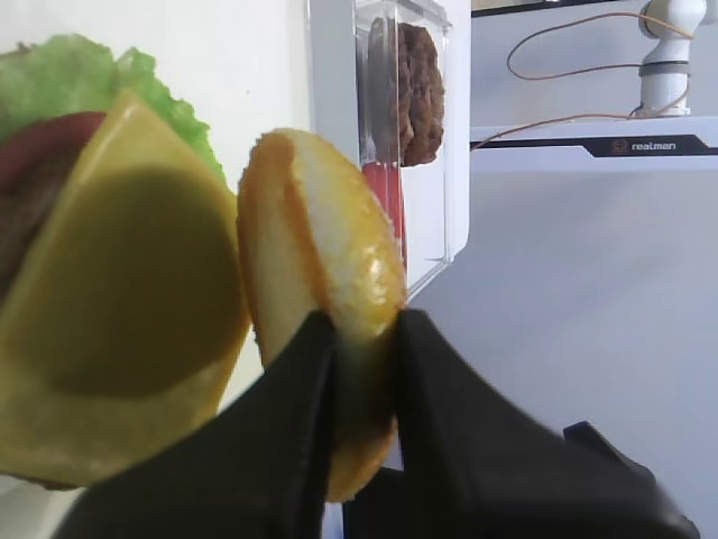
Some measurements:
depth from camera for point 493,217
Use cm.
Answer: 191.4 centimetres.
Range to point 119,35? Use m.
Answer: 0.196 metres.
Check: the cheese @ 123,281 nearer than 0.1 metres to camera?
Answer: no
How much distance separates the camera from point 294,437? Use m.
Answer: Depth: 0.069 metres.
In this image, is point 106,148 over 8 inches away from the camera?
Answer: no
